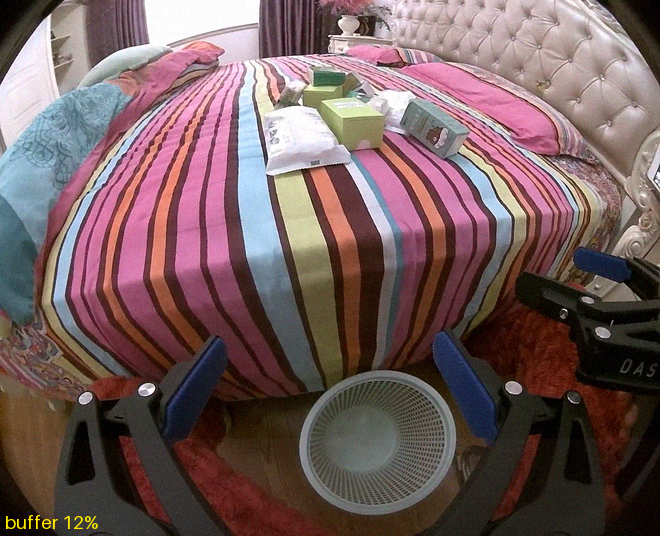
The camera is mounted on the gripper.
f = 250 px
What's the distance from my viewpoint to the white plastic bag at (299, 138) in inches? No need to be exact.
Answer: 9in
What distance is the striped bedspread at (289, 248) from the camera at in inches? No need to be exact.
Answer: 8in
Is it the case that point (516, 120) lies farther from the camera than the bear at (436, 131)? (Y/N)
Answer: Y
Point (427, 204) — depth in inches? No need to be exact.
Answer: 9in
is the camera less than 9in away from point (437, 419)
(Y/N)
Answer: N
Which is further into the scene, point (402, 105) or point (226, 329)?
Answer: point (402, 105)
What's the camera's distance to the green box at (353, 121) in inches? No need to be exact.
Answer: 10in
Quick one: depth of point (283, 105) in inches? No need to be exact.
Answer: 12in
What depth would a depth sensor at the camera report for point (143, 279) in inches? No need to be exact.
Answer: 7in
